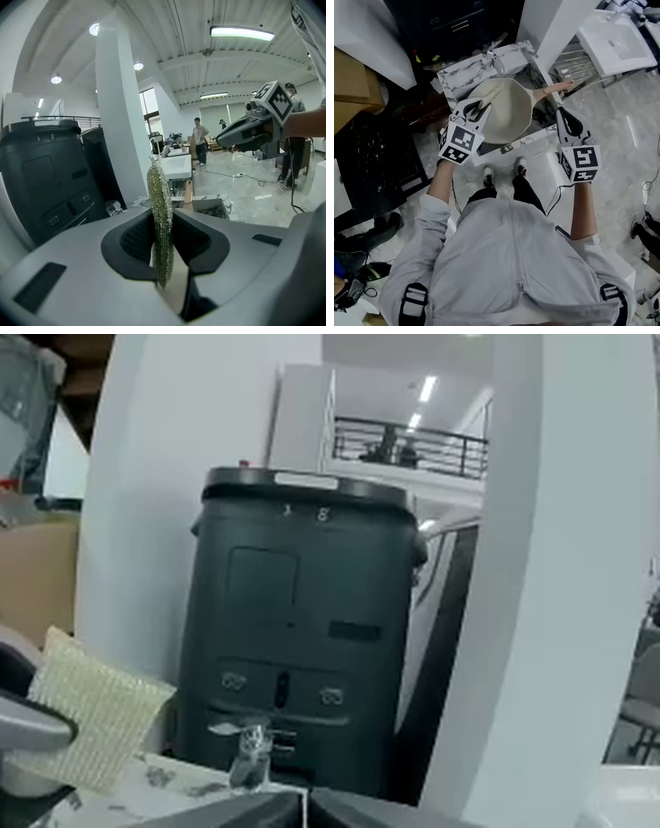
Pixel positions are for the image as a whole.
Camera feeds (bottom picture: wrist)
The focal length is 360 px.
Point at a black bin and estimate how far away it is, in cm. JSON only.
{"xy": [305, 626], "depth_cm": 81.4}
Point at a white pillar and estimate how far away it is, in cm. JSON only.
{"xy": [558, 473], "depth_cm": 41.7}
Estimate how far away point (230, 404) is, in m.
1.267
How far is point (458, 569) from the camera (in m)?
1.061
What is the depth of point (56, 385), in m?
1.356
